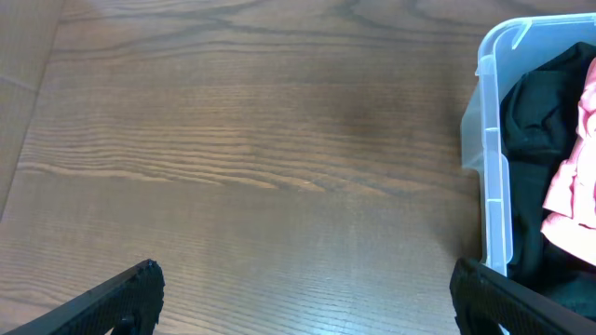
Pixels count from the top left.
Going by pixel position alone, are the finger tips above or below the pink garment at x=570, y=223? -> Below.
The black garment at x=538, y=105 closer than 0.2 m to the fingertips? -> Nope.
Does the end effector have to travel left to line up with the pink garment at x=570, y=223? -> Nope.
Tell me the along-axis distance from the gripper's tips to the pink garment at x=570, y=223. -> 0.115 m.
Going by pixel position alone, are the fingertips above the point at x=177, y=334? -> Yep.
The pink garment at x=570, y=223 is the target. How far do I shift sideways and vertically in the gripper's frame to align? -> 0.205 m to the right and 0.066 m down.
